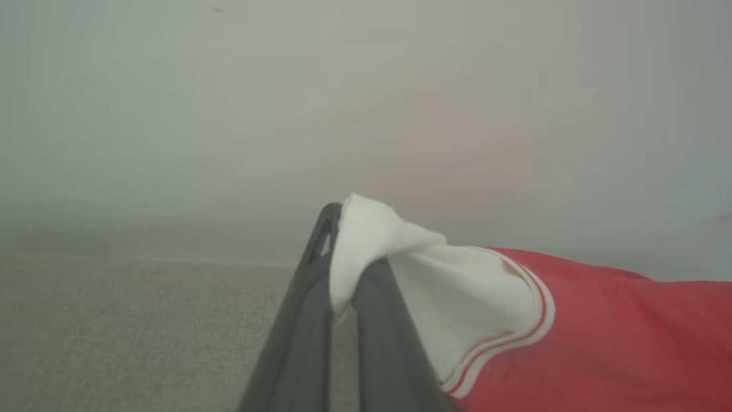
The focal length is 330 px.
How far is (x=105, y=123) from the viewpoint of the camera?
1.077 feet

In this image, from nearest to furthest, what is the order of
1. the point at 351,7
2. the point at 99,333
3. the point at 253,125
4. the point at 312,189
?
1. the point at 99,333
2. the point at 351,7
3. the point at 253,125
4. the point at 312,189

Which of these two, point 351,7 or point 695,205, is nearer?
point 351,7

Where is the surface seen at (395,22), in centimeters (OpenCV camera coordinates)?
(2.7, -17.2, 29.4)

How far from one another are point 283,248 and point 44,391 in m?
0.277

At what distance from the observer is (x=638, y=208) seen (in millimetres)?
448

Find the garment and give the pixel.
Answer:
(634, 344)

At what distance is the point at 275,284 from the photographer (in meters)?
0.267

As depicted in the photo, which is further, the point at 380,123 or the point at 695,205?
the point at 695,205

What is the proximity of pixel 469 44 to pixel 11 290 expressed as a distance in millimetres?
419

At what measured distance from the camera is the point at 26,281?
8.39 inches

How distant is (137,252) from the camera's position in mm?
399

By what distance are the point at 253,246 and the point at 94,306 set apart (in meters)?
0.211

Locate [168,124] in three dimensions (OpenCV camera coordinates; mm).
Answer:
(-212, -87, 336)

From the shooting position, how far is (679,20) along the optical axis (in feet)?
1.020

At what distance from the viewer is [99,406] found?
0.167 meters

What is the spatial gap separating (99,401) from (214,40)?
28.7cm

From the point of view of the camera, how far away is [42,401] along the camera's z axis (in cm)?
16.1
